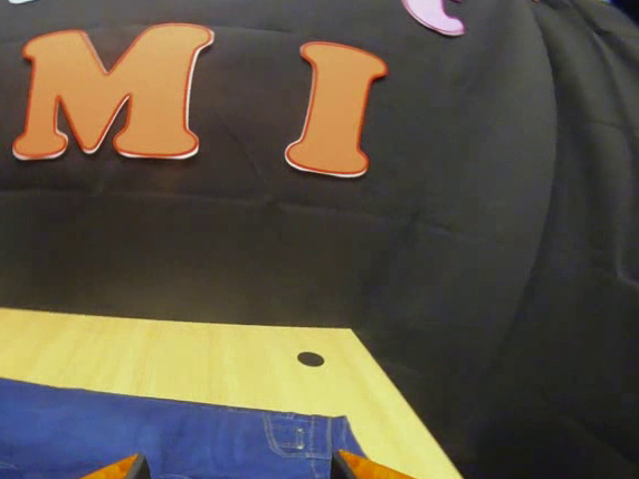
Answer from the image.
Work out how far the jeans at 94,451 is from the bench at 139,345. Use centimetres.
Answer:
31.8 cm
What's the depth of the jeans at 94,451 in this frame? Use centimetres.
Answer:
28.4 cm
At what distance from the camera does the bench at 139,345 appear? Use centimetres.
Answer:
58.6 cm
